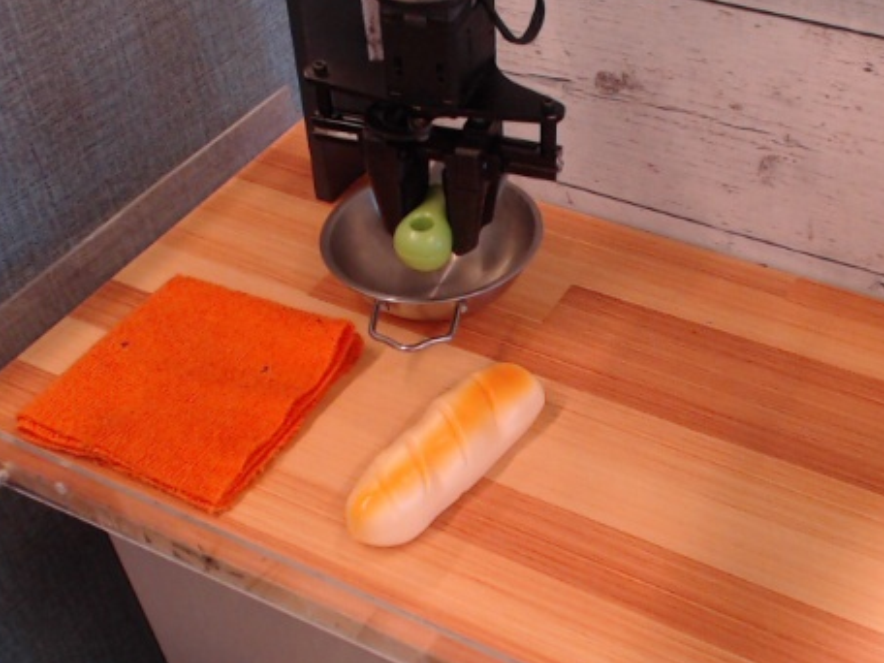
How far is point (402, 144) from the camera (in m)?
0.46
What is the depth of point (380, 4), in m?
0.40
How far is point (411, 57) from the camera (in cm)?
42.3
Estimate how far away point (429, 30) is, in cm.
41.3
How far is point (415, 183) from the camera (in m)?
0.48
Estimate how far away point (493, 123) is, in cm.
44.9
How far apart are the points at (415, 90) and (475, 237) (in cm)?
6.5
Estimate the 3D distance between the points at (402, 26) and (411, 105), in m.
0.03
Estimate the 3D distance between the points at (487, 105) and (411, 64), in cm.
3.1
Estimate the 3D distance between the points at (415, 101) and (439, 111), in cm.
1.0
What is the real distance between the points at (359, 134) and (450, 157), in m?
0.04
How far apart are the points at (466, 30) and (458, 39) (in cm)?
0.8
